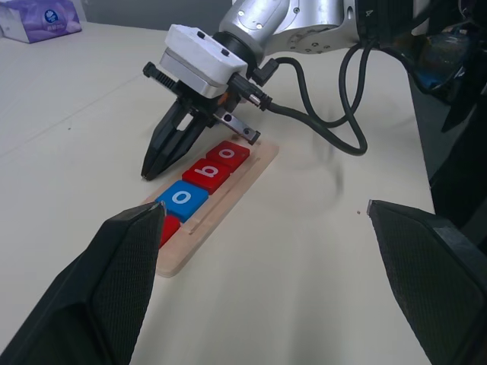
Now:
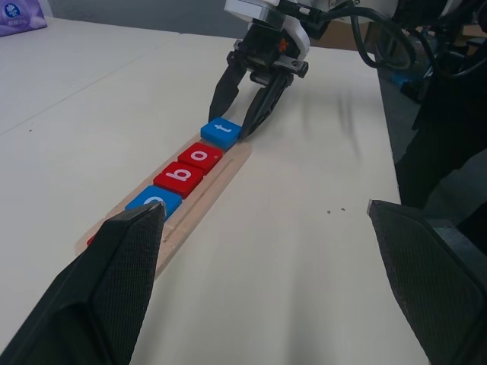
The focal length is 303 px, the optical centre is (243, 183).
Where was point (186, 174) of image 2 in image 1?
[214, 171]
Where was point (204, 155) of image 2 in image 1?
[231, 153]
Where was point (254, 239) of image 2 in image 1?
[280, 236]
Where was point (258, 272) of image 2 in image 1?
[284, 269]
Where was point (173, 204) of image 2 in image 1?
[199, 199]
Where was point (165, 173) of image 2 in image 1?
[193, 169]
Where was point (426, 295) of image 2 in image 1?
on the gripper
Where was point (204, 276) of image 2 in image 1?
[230, 270]
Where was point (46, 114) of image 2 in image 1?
[80, 112]
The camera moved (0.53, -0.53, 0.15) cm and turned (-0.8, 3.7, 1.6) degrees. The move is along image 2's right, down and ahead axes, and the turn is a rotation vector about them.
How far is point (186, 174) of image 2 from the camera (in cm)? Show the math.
Same point in image 1: (214, 171)
Lens distortion: small
Corrected for the turn = (214, 171) rotated by (0.8, -3.7, -1.6) degrees = (194, 168)
Parallax in x = 194 - 186 = 8 px, too small to triangulate
Estimated depth ~ 24.7 cm
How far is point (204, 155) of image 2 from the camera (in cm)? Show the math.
Same point in image 1: (231, 153)
Lens distortion: small
Corrected for the turn = (231, 153) rotated by (0.8, -3.7, -1.6) degrees = (210, 149)
Parallax in x = 210 - 204 = 6 px, too small to triangulate
Estimated depth ~ 26.7 cm
